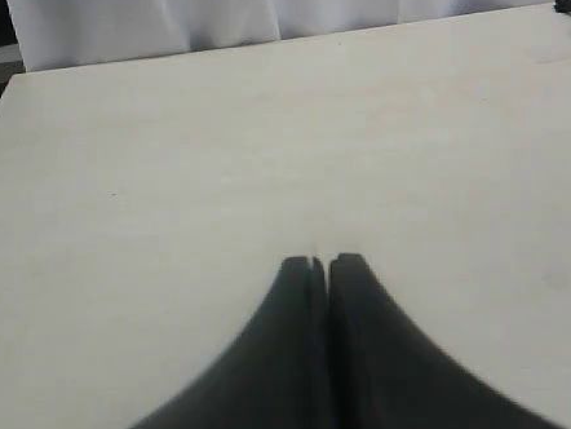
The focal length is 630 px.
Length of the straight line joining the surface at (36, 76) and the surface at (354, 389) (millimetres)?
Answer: 652 mm.
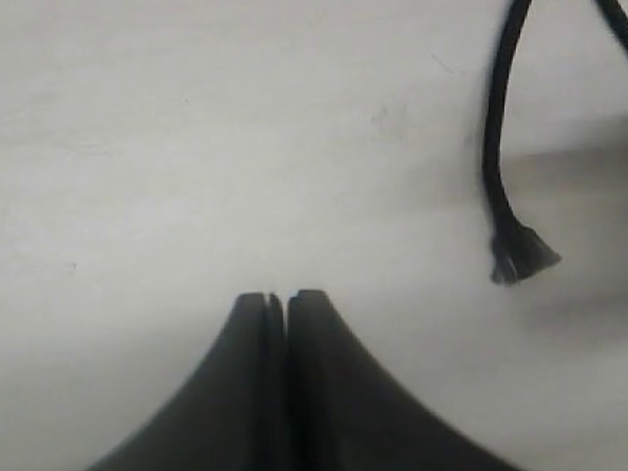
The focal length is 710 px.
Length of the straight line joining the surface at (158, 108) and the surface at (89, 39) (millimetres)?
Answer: 39 mm.
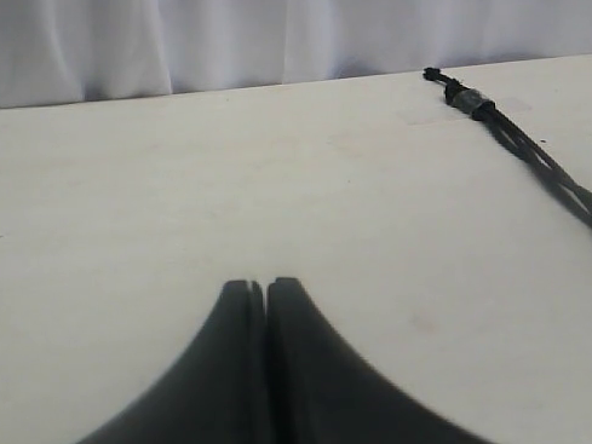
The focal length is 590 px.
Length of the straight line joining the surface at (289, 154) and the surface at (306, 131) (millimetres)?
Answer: 49 mm.
